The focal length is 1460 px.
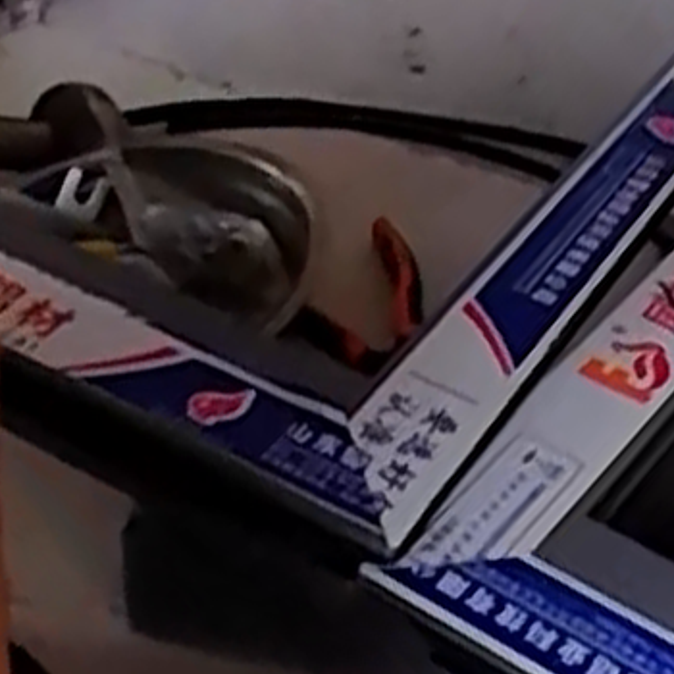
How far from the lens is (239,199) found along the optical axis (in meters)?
0.727

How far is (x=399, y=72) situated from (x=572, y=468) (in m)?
0.545

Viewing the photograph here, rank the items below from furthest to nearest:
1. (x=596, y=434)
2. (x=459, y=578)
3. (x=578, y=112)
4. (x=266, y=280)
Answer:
1. (x=578, y=112)
2. (x=266, y=280)
3. (x=596, y=434)
4. (x=459, y=578)

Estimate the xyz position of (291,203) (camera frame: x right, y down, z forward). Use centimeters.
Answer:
(-2.2, -6.6, 71.7)

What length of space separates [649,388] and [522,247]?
0.258 feet

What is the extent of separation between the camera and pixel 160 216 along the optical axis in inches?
27.66

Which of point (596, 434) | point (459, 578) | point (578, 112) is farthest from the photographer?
point (578, 112)

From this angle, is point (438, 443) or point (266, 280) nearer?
point (438, 443)

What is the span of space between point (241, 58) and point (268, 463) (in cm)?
66.7

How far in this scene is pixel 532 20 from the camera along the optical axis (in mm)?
1066

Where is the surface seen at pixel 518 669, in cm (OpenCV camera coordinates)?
(5.2, 9.5, 42.4)

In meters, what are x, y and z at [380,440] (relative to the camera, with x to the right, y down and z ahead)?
(0.014, 0.033, 0.475)

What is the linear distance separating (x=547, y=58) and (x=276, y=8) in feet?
0.699

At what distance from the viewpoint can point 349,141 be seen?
871 mm

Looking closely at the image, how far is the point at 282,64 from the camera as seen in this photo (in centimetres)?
105.7

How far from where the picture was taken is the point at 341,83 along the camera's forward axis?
3.334ft

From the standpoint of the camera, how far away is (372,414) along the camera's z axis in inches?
19.16

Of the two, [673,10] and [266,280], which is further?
[673,10]

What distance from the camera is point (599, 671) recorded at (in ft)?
1.391

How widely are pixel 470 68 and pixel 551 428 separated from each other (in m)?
0.544

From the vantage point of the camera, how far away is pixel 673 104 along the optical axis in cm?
65.5

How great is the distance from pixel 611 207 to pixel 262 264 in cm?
18.4

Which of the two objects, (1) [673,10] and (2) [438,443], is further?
(1) [673,10]
